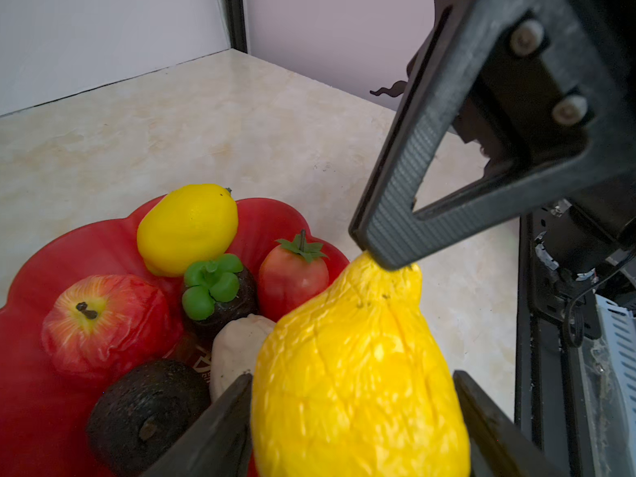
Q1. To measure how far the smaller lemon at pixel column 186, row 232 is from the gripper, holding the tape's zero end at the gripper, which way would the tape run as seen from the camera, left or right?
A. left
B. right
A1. A.

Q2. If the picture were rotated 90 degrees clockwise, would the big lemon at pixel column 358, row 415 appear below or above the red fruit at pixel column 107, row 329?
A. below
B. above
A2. A.

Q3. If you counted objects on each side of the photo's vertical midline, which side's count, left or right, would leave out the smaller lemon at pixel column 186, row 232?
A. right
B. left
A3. A.

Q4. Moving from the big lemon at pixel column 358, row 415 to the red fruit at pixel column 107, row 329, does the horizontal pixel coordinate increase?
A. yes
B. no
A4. B.

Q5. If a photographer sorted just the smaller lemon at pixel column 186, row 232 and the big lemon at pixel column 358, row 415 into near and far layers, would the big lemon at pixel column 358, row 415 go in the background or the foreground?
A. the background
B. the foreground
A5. B.

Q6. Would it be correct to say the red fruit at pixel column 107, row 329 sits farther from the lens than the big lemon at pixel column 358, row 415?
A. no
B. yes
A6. B.

